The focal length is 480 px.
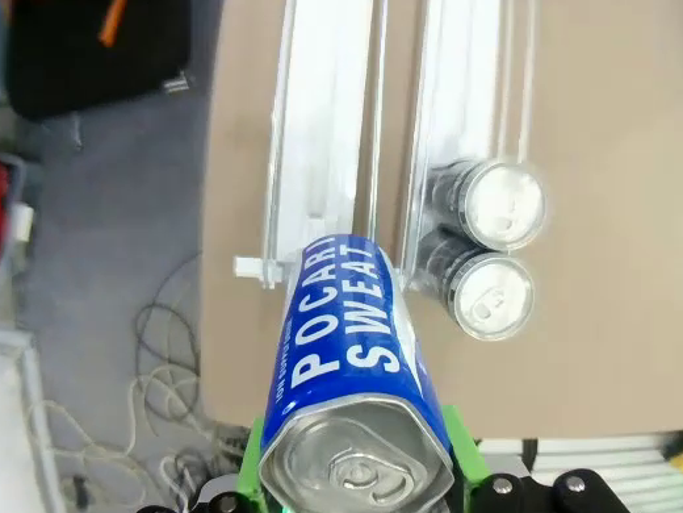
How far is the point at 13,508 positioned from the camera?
1191 mm

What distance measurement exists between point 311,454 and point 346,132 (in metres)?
0.334

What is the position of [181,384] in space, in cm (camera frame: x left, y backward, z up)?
(49.5, -138.7, -39.2)

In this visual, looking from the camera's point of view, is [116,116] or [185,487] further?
[185,487]

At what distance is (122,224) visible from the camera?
4.307 ft

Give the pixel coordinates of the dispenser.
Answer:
(326, 121)

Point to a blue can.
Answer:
(351, 384)

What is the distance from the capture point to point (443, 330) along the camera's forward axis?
0.448 m

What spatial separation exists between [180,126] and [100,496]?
52.26 inches

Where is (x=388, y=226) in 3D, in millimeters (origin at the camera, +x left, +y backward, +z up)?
(-41, -422, 26)

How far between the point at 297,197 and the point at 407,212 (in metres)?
0.098

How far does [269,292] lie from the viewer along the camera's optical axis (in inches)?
17.12

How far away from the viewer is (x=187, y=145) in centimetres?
128.6

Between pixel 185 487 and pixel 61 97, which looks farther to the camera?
pixel 185 487

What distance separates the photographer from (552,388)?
1.524ft

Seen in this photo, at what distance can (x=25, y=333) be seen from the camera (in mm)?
1344

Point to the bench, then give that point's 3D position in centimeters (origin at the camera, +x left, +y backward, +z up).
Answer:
(600, 109), at (-25.5, -41.0, 14.8)

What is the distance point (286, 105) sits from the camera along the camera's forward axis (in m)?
0.398

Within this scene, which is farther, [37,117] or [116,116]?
[116,116]

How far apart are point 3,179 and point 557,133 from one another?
1.363 metres
